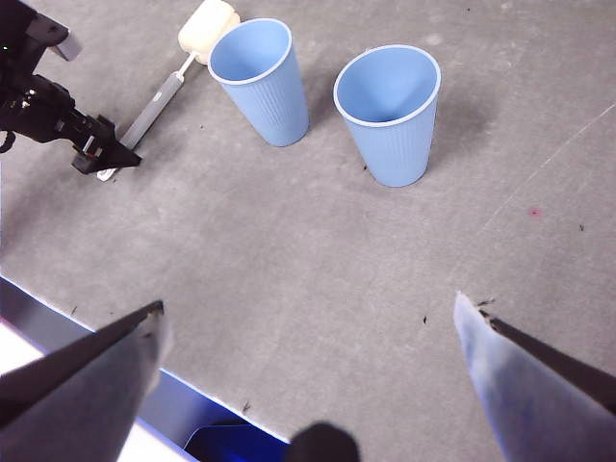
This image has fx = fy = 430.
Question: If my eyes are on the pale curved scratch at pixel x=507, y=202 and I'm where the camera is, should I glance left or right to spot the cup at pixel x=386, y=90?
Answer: Left

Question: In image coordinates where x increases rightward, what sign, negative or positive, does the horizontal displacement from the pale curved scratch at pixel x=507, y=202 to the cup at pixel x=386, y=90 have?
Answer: Negative

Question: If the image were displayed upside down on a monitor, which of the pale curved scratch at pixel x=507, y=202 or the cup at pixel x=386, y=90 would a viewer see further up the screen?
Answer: The pale curved scratch

